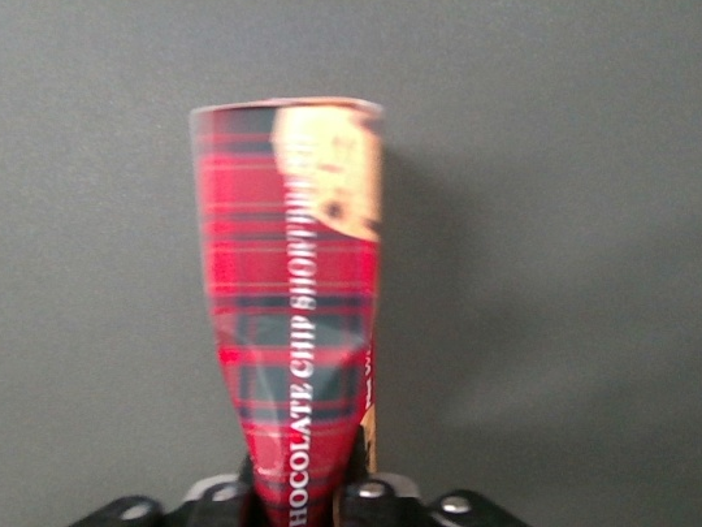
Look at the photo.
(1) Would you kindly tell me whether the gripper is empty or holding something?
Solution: The gripper is holding something between its fingers.
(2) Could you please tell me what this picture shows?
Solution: A black gripper is holding a red tartan packet labelled as chocolate chip shortbread in front of a plain dark grey surface.
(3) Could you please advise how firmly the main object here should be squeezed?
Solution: Gently, to avoid crushing it.
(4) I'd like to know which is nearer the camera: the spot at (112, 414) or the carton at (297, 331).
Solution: carton at (297, 331)
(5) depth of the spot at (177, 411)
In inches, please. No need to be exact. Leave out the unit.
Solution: 8
